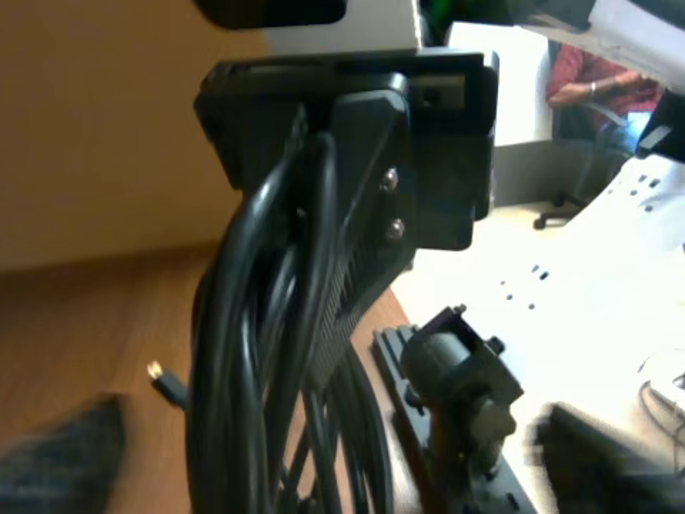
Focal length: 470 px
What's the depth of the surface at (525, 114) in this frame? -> 238.2 cm.
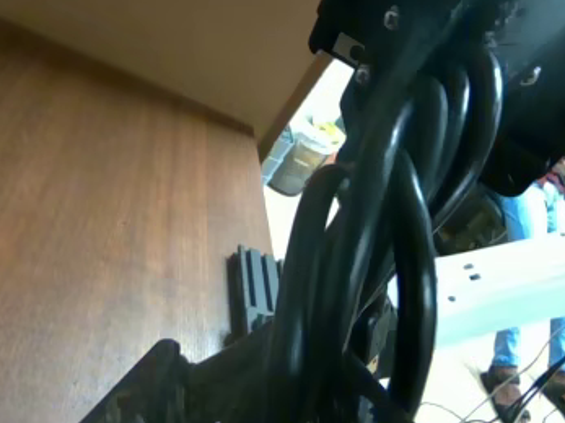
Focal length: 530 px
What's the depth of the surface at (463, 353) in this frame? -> 230.5 cm.
